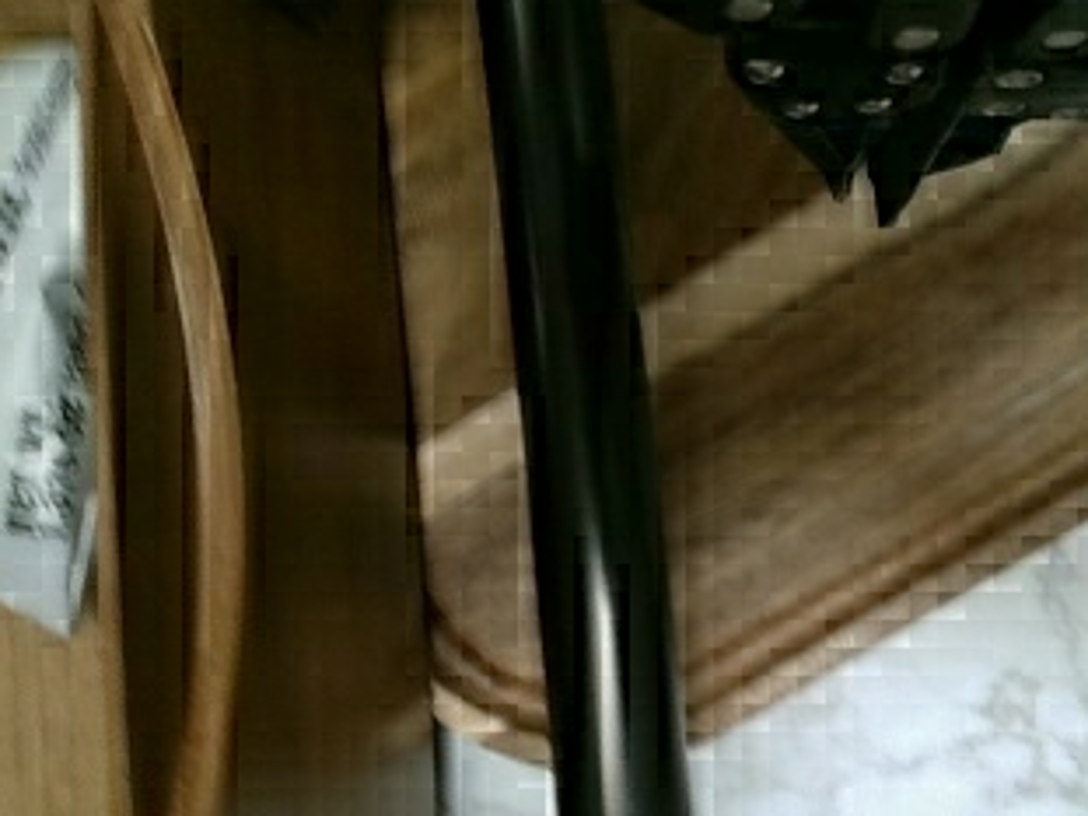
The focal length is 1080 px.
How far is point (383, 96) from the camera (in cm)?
25.2
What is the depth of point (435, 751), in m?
0.240
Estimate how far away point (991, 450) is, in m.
0.231
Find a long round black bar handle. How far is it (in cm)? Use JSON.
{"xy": [575, 316], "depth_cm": 17.6}
